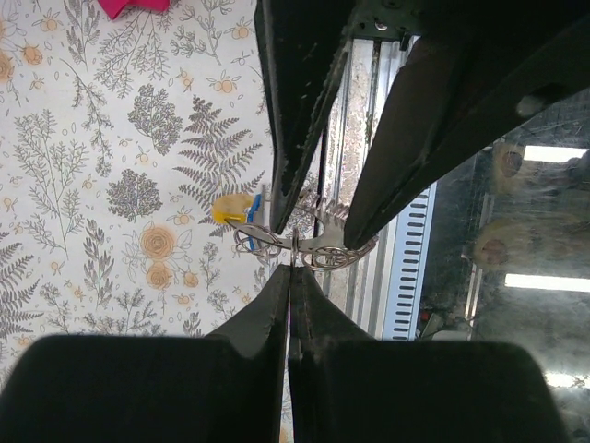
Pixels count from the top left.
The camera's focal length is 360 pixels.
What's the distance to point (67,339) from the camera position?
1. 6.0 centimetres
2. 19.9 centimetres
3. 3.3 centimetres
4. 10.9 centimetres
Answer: 3
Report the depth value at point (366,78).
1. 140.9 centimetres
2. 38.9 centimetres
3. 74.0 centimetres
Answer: 2
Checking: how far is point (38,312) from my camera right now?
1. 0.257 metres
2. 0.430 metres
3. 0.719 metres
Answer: 2
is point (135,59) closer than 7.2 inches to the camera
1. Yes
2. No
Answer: 2
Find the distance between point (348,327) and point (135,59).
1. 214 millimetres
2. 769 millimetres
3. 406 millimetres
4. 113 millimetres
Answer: 3
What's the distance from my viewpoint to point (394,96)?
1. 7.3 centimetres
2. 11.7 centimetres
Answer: 2
